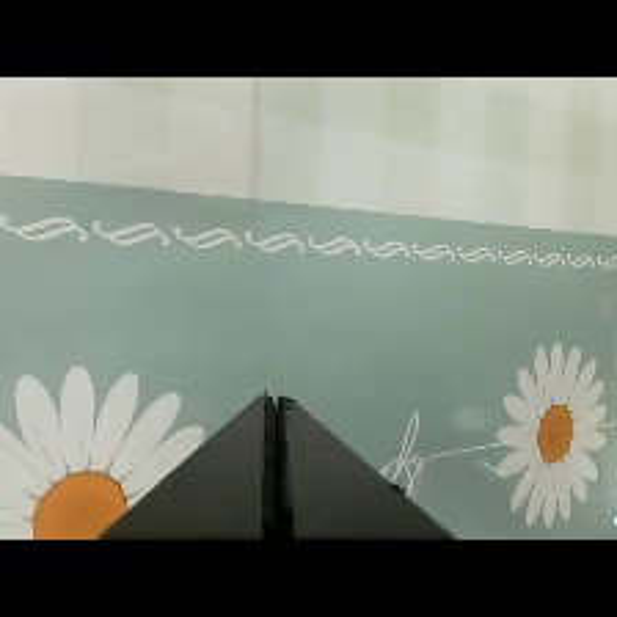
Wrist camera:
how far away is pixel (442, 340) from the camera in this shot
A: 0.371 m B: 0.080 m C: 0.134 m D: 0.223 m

A

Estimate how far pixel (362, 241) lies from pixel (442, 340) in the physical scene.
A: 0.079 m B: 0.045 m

A

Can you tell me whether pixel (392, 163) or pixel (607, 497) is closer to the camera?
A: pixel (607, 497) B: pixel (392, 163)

B

